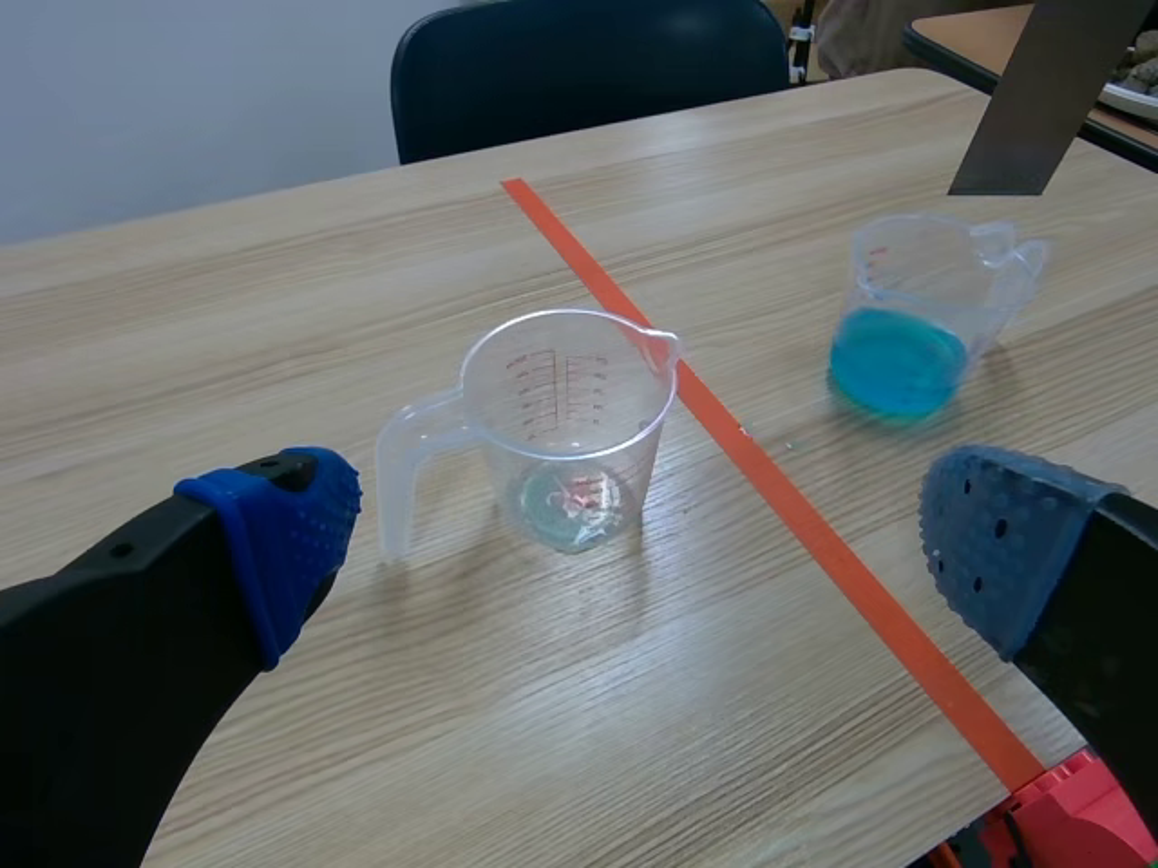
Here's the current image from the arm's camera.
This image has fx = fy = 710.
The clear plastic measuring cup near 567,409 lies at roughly 37 cm from the camera.
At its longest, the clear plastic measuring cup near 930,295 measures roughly 11 cm.
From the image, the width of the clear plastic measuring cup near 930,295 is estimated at 8 cm.
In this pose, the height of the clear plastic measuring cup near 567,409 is 9 cm.
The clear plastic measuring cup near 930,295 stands 9 cm high.
